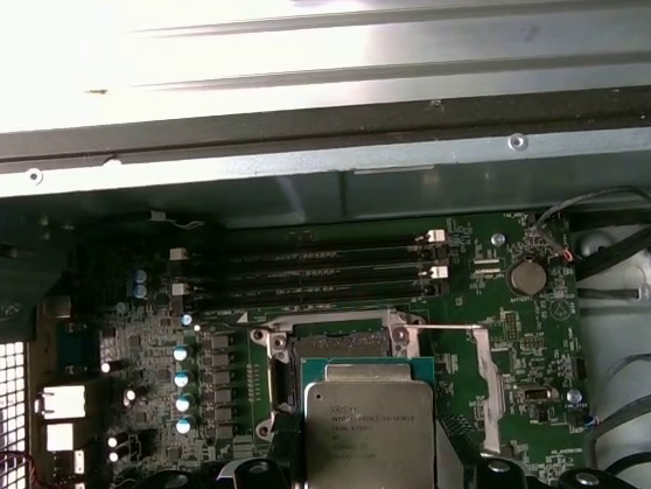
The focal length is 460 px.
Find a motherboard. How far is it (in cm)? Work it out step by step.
Position in the image: (223, 327)
Endpoints: (111, 382), (584, 359)
Apparent size = √((584 - 111)² + (382 - 359)²) = 474 px
True size ≈ 27.9 cm
Distance from the camera = focal length · true size / apparent size = 460 · 27.9 / 474 = 27.1 cm
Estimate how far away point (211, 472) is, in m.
0.263
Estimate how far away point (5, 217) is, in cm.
19.0
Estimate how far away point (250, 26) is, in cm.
30.3
